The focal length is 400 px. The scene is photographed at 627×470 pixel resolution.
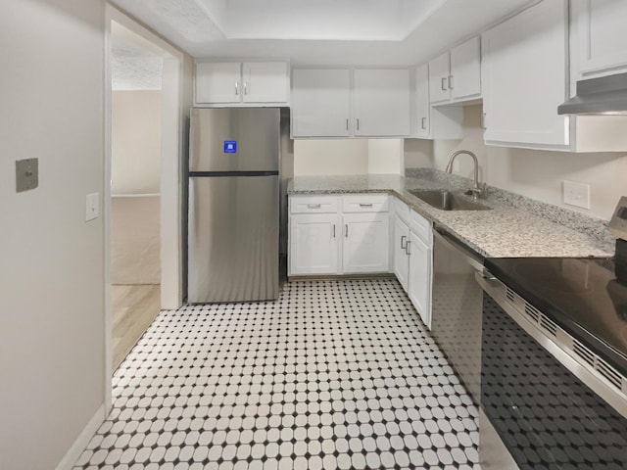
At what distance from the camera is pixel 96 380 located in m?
1.85

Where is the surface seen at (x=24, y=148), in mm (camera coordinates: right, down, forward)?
(-949, -284, 1299)

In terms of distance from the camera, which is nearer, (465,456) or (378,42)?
(465,456)

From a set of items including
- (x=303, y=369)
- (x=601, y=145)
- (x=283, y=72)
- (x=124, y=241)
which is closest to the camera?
(x=601, y=145)

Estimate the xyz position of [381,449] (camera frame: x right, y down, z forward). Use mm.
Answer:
(292, 923, 1701)

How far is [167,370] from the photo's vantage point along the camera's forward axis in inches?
92.0

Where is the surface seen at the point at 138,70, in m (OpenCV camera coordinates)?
(-1.75, -1.64, 3.97)

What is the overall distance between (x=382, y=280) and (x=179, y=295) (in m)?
1.88

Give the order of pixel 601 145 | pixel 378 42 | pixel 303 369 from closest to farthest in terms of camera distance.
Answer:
pixel 601 145
pixel 303 369
pixel 378 42

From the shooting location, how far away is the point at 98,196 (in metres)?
1.82

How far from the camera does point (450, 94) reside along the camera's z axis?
2.92 meters

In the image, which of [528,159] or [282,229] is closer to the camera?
[528,159]

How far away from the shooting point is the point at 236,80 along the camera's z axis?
11.3ft

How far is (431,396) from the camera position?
81.5 inches

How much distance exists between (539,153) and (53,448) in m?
2.78

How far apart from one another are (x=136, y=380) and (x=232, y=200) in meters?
1.50

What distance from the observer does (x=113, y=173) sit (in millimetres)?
4531

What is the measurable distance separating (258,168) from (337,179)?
4.34 ft

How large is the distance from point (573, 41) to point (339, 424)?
1907mm

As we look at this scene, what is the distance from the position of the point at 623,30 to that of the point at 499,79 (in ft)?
2.94

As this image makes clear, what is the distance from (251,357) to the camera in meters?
2.47

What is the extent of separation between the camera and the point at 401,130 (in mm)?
3939

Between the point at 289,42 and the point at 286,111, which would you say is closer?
the point at 289,42
